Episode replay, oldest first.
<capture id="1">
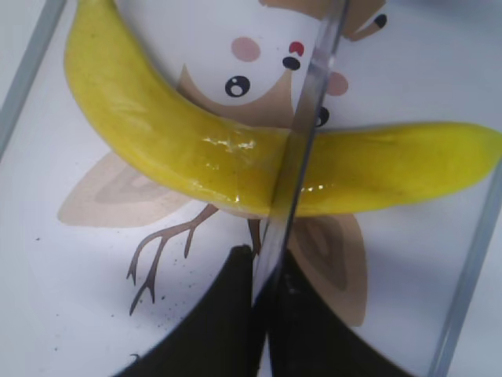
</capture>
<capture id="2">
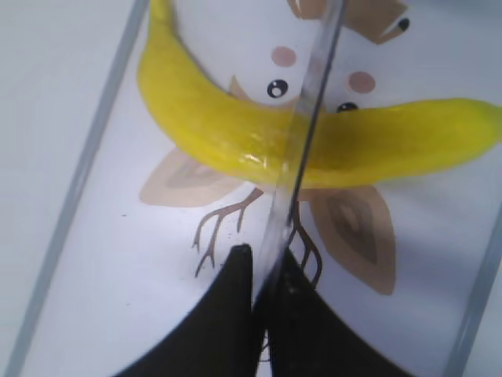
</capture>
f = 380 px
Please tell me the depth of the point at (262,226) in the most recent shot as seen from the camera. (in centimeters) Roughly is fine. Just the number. 20
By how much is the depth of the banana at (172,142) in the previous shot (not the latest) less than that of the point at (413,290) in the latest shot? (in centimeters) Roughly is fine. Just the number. 6
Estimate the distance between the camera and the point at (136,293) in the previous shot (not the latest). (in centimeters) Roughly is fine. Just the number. 15
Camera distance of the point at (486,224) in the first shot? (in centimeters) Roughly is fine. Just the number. 17
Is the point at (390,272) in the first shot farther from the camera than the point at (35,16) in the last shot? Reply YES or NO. NO
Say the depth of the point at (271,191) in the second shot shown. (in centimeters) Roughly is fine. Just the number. 19
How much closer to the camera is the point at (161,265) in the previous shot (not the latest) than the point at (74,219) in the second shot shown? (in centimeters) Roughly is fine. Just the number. 6
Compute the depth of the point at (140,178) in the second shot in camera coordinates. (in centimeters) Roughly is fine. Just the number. 20
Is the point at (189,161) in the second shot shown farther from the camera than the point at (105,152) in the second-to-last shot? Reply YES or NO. YES
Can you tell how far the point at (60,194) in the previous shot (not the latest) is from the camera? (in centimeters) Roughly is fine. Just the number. 15
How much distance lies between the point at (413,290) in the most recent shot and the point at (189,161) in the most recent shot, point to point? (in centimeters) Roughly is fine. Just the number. 13
